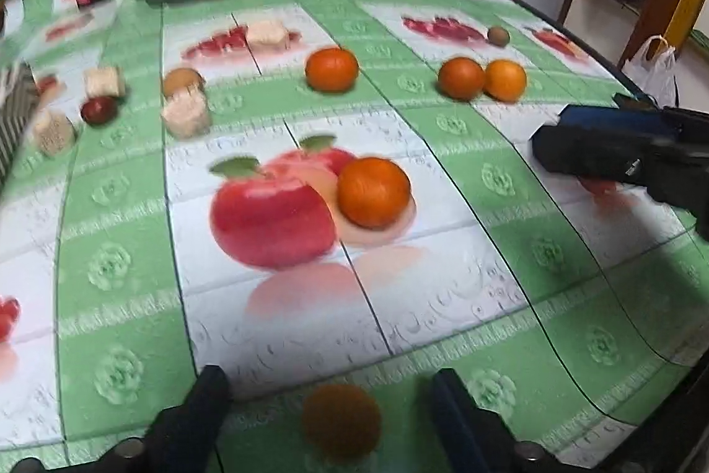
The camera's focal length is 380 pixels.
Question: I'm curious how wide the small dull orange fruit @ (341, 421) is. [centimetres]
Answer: That'd be about 2.4 centimetres.

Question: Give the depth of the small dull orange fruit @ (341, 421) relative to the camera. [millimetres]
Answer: Somewhere near 108 millimetres.

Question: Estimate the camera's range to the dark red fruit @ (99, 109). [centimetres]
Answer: It's about 19.0 centimetres away.

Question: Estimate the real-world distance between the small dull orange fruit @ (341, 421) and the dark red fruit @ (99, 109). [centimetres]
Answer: Around 22.5 centimetres.

